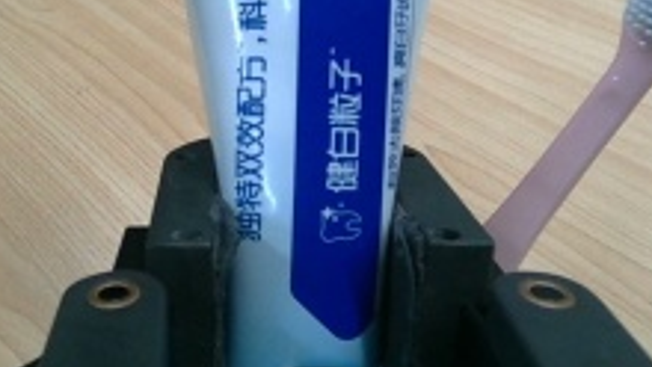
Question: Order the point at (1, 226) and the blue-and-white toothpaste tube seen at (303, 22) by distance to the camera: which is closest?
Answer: blue-and-white toothpaste tube seen at (303, 22)

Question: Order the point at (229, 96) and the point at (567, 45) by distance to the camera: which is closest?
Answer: point at (229, 96)

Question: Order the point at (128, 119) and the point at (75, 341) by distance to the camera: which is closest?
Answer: point at (75, 341)

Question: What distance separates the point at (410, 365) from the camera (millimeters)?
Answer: 80

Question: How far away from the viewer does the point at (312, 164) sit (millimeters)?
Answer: 77

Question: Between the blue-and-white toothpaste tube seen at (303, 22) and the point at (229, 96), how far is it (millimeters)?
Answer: 12

